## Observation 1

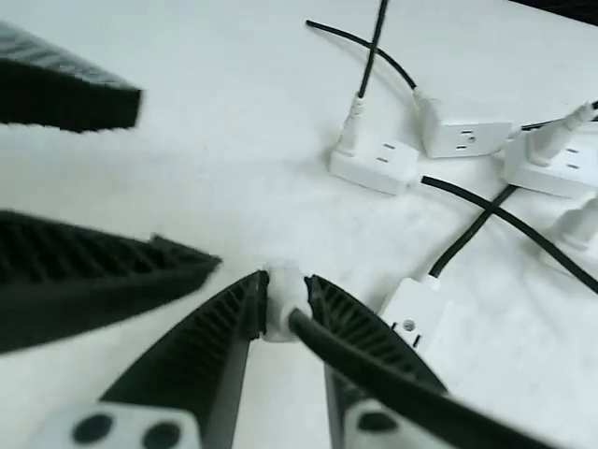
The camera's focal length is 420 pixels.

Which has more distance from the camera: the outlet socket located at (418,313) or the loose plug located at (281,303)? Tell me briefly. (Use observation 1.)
Probably the outlet socket.
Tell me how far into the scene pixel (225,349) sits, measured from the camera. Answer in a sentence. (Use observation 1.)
I'd say 9.4 centimeters.
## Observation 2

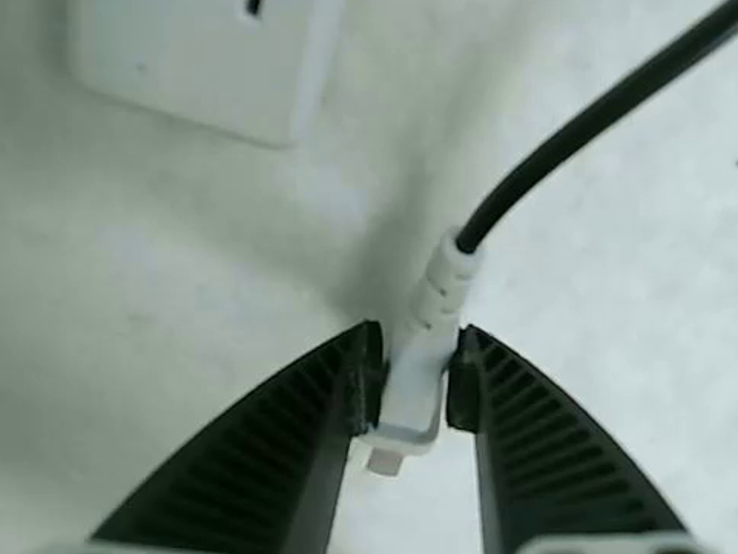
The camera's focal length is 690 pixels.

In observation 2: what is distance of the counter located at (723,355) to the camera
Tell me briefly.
Approximately 12.5 centimeters.
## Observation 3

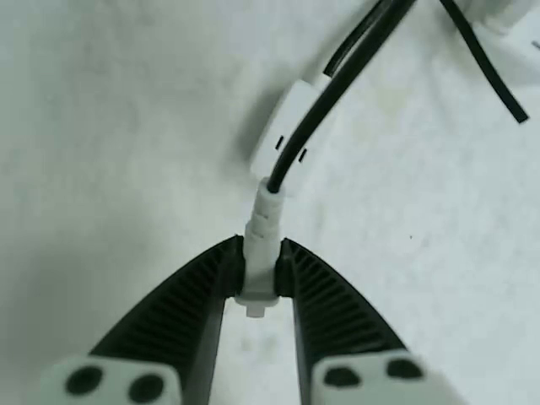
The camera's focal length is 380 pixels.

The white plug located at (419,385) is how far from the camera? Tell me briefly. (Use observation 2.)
Roughly 12.3 centimeters.
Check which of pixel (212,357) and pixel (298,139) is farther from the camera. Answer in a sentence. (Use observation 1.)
Pixel (298,139) is the more distant one.
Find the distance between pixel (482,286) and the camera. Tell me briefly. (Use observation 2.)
12.2 centimeters from the camera.
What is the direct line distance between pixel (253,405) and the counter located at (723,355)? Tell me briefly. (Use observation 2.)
roughly 8.6 centimeters
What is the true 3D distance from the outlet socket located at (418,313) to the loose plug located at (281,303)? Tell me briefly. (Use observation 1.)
Around 10.4 centimeters, point to point.
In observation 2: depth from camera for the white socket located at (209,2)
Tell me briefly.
About 7.8 centimeters from the camera.
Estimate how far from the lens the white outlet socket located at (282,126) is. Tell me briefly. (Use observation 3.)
17.0 centimeters, roughly.
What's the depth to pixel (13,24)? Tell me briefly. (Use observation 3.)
17.8 centimeters, roughly.
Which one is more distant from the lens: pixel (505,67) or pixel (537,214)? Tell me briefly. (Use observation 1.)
Pixel (505,67), I'd say.
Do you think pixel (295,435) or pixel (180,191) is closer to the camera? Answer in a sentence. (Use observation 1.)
Pixel (295,435) is the nearer one.
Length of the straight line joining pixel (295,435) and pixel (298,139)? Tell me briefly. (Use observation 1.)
approx 18.1 centimeters
